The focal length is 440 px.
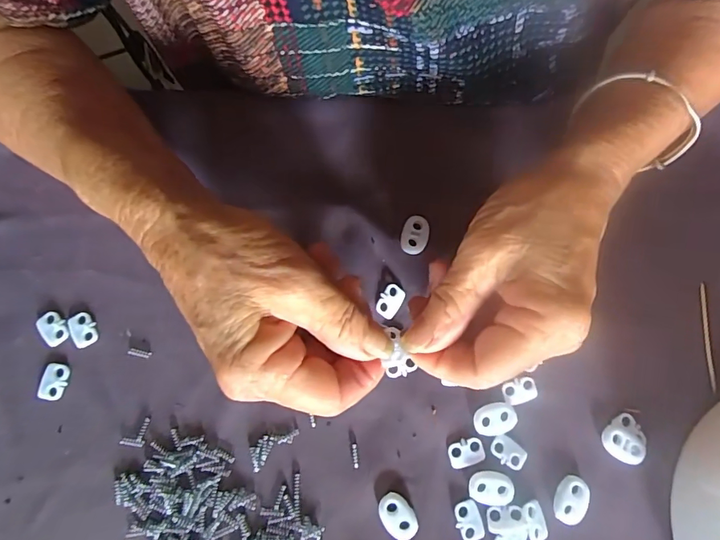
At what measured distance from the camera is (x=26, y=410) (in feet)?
0.77

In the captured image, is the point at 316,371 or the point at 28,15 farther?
the point at 28,15

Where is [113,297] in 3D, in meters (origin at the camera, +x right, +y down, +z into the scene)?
(-0.139, 0.015, 0.251)

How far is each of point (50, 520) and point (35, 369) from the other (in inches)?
3.00

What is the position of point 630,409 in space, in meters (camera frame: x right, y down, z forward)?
(0.145, 0.075, 0.233)

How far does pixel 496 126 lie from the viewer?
0.28 m

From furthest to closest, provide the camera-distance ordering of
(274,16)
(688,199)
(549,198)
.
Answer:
(688,199) → (274,16) → (549,198)

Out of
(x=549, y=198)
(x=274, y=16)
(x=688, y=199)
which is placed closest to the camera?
(x=549, y=198)

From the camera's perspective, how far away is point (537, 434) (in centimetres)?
23.2

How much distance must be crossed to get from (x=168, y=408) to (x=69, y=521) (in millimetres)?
69

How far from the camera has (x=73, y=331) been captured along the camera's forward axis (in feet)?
0.80

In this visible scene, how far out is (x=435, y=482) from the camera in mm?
227

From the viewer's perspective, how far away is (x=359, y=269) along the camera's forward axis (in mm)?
251

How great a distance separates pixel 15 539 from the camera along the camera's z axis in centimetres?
22.4

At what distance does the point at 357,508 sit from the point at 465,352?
0.340 ft

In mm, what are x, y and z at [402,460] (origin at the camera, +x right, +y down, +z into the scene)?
(22, 100, 230)

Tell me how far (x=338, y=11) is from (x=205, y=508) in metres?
0.25

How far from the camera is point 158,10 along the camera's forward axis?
245mm

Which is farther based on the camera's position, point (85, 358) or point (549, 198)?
point (85, 358)

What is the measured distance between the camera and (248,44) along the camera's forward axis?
22.8 cm

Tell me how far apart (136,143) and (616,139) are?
220 mm

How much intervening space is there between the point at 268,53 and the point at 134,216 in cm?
11.5

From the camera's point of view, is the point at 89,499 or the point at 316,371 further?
the point at 89,499
